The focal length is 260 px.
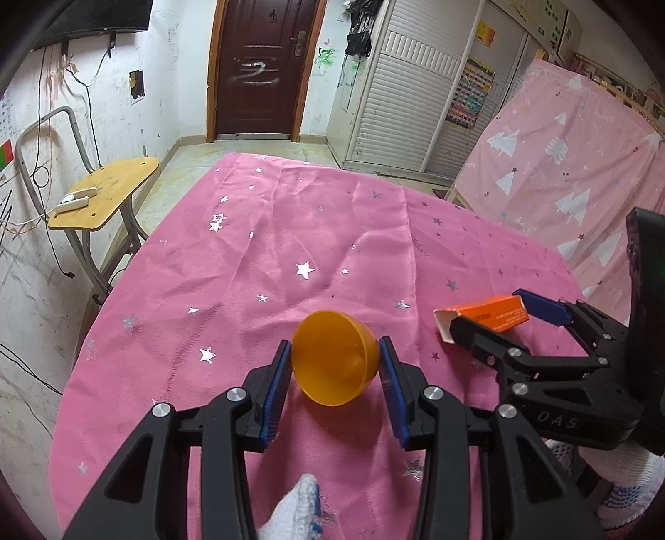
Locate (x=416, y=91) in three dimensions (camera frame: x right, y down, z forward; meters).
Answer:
(0.617, -1.443, 1.448)

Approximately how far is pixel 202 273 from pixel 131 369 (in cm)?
8.1

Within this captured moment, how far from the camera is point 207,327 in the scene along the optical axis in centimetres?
13.4

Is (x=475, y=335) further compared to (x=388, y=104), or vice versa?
(x=388, y=104)

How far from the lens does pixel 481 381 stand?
147 mm

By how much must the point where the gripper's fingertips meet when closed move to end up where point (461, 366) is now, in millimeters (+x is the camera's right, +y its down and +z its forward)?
(87, 23, 22)

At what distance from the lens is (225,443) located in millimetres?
54

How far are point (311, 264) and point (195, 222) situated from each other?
10.6 cm

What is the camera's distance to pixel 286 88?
5.795ft

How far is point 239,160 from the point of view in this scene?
264 millimetres

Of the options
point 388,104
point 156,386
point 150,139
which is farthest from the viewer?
point 388,104

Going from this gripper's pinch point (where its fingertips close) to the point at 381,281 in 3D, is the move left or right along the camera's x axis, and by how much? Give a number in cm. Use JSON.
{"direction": "right", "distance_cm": 3.5}

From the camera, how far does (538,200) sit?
1.034 metres

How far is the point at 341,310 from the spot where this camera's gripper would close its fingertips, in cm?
3.7

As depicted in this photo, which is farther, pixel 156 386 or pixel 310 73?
pixel 310 73

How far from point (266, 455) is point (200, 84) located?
2.542m

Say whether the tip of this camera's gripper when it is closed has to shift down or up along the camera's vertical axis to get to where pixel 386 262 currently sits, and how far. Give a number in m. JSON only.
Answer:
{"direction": "up", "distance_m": 0.051}

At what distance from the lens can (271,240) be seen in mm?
190

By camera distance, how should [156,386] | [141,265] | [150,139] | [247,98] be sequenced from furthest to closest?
1. [247,98]
2. [150,139]
3. [141,265]
4. [156,386]

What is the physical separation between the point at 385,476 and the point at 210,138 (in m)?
2.600

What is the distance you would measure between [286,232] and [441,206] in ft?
0.665

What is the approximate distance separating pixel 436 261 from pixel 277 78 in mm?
2373

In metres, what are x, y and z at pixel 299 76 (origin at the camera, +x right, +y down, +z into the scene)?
(-0.308, -1.828, 1.695)

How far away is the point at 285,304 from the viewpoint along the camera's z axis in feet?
0.515

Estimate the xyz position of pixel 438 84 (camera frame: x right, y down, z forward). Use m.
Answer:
(0.803, -1.532, 1.404)

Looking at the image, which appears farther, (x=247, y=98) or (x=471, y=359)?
(x=247, y=98)

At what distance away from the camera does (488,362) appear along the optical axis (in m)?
0.105
